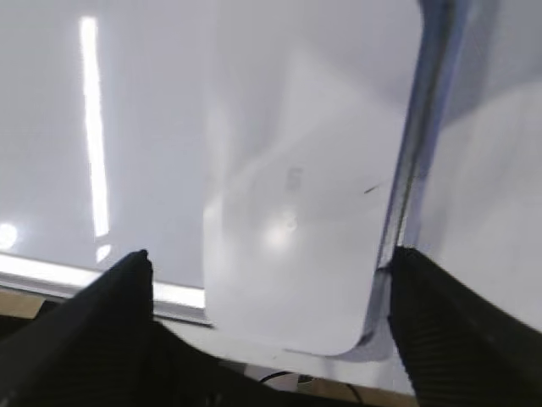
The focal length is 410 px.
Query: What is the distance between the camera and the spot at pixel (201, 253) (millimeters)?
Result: 191 millimetres
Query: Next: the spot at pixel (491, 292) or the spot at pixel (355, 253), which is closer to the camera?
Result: The spot at pixel (355, 253)
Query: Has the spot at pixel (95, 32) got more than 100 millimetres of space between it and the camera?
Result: Yep
